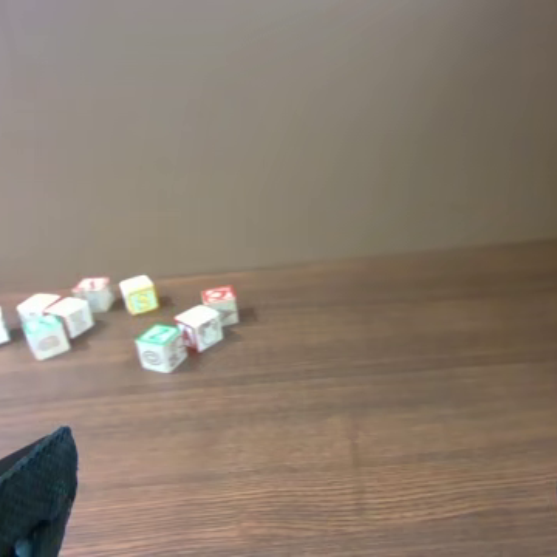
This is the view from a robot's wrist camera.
Width-wise, the cubes comes in at 40mm.
